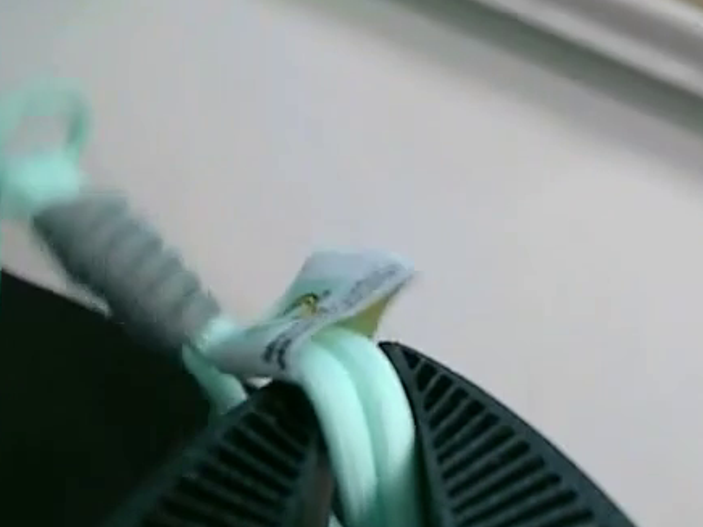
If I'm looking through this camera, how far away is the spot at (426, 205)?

14.7 in

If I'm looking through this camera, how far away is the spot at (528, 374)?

15.1 in

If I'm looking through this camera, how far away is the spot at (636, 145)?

13.6 in

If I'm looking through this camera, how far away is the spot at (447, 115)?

14.2 in

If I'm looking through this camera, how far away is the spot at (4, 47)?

14.8 in

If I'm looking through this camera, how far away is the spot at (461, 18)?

13.4 in

